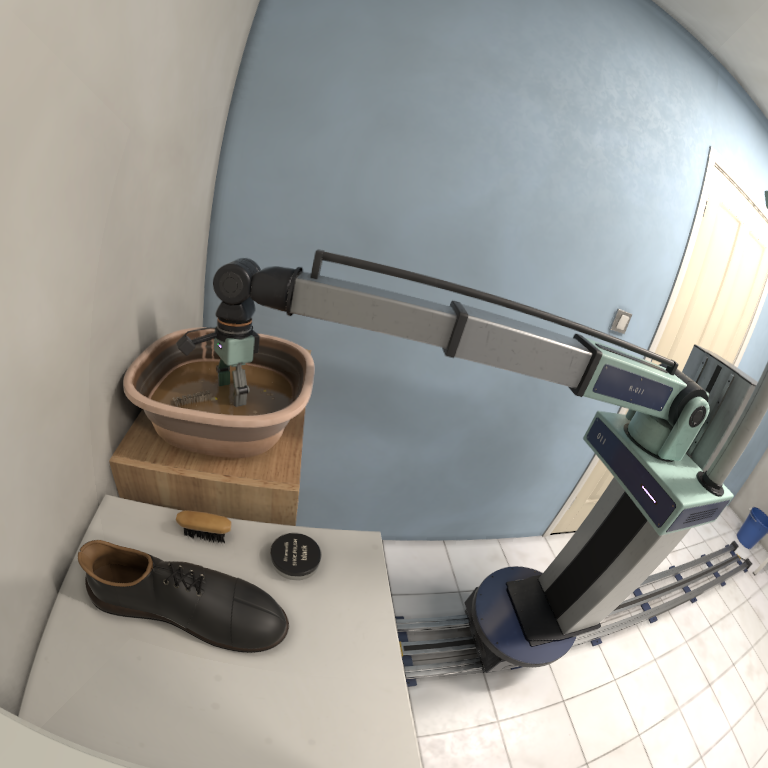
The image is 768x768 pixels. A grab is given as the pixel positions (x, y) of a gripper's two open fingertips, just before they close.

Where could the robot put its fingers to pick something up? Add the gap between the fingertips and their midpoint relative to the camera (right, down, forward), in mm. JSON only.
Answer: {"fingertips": [[265, 555], [325, 562]], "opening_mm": 90, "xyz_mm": [-130, 258, 500]}

